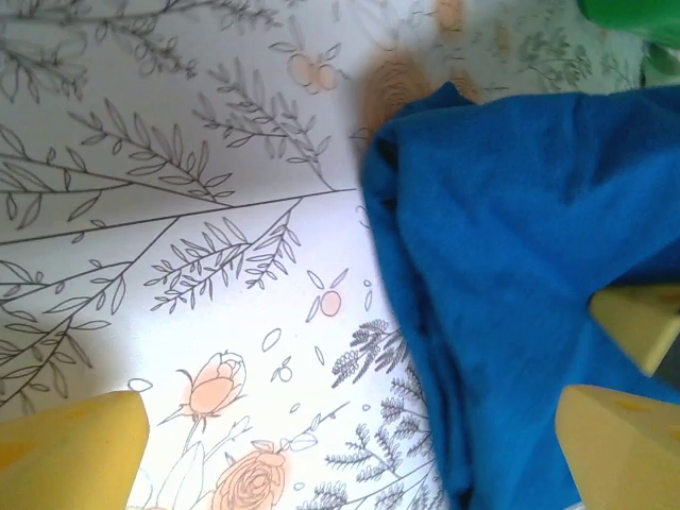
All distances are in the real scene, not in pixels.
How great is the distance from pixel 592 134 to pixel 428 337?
0.10 metres

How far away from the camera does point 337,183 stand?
143mm

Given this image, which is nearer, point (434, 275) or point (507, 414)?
point (434, 275)

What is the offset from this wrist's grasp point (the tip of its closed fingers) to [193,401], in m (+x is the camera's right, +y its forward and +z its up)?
(-0.044, 0.022, -0.007)

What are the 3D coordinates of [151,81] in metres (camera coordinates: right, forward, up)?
(-0.047, 0.101, 0.043)

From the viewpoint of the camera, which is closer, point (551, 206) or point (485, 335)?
point (551, 206)

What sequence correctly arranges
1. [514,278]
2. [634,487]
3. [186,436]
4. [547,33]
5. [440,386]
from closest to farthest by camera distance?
[634,487]
[186,436]
[514,278]
[440,386]
[547,33]

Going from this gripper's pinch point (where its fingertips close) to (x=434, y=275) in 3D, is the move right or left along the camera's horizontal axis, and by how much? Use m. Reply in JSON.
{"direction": "right", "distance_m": 0.031}

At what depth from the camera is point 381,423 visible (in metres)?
0.17

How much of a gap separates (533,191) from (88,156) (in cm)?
12.8

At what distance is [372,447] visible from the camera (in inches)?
6.65

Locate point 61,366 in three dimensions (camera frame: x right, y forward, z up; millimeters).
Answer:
(-65, 94, -25)

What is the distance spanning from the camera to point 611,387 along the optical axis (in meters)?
0.20

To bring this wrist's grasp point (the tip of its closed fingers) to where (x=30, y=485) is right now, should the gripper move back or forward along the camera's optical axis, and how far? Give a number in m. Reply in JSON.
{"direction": "back", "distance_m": 0.031}

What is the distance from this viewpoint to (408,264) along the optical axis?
0.528ft

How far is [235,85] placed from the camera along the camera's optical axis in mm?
115

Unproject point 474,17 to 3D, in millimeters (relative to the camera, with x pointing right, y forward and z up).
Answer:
(60, 187, 109)

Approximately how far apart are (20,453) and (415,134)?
123 mm

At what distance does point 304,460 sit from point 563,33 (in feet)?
0.90

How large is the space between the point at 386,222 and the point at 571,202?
63 mm

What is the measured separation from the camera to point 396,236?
15.6 cm

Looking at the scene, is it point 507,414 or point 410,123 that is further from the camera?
point 507,414

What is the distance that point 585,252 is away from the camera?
158mm

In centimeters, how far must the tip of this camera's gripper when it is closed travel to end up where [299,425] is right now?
5.7

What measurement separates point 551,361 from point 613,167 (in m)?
0.09

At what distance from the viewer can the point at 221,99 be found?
0.370 feet

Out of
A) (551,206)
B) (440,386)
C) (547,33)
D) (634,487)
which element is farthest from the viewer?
(547,33)
